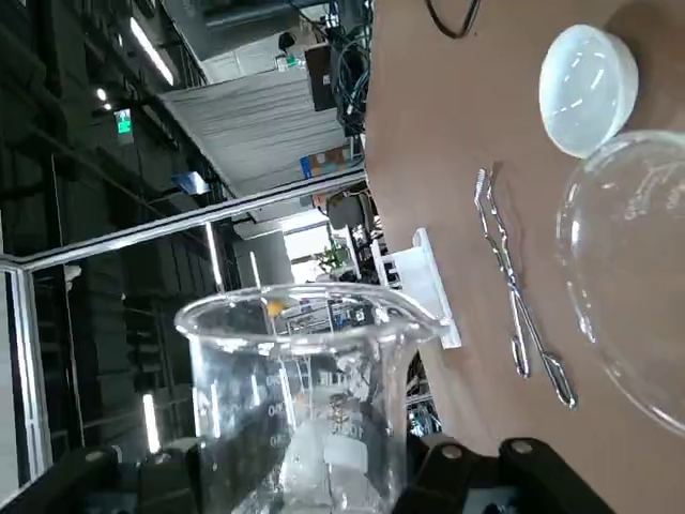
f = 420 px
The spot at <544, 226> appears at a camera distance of 13.3in.
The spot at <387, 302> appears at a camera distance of 4.9in.
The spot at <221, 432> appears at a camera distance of 4.0in.
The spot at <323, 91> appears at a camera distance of 47.5in.
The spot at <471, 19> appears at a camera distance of 14.5in.
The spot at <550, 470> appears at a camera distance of 3.5in.
